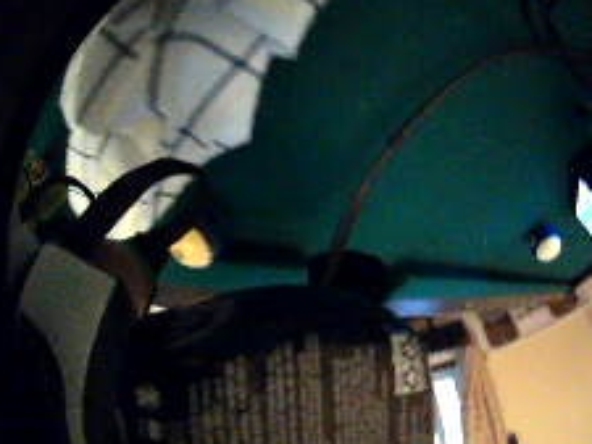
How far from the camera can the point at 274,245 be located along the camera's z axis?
222 millimetres

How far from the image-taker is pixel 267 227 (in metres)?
0.207

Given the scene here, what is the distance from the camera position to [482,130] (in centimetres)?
12.0

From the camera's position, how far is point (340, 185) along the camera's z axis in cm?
17.5

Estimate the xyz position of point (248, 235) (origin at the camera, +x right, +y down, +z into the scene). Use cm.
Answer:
(-4.8, 1.2, 21.4)

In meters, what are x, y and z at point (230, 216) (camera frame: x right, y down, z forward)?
(-0.062, -0.006, 0.201)

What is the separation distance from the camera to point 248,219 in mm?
202

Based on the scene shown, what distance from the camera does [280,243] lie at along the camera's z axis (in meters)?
0.219

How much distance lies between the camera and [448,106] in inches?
4.65

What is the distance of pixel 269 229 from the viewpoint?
0.209 metres

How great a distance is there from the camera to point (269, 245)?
0.222m
